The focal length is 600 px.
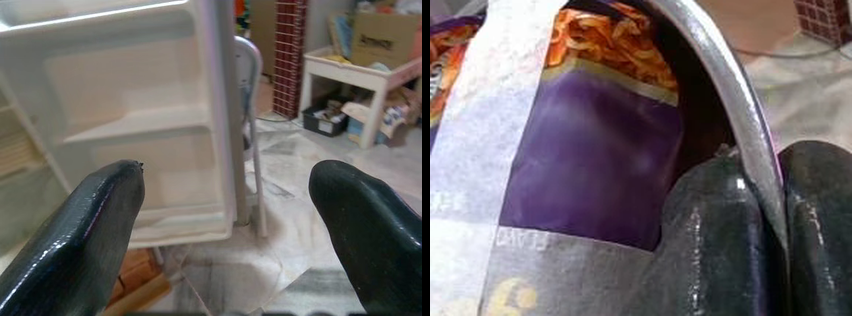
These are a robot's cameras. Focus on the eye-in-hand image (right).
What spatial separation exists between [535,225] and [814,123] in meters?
1.319

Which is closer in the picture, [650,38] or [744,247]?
[744,247]

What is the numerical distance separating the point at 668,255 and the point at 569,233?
1.71 inches

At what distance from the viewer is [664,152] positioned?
0.120 metres

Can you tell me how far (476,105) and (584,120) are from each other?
2.7 cm

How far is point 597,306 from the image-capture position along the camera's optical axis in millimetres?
109

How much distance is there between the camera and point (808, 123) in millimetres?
1363

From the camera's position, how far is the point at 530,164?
0.114 meters

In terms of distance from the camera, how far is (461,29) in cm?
14.6

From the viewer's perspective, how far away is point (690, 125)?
0.122m

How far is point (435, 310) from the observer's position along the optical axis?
119 millimetres

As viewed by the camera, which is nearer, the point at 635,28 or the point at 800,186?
the point at 800,186

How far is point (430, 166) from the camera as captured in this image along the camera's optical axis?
131 mm

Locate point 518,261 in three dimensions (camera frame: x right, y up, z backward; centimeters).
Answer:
(-2.1, -1.8, -11.0)

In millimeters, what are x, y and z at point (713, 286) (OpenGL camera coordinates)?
(8, -13, -61)

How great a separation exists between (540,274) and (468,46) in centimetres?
5.8

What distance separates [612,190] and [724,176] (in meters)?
0.037

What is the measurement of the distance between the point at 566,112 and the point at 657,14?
28mm

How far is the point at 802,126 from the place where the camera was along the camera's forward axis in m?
1.363

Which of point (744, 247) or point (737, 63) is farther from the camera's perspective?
point (737, 63)

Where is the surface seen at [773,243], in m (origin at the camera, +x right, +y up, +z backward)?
(0.017, -0.011, -0.073)
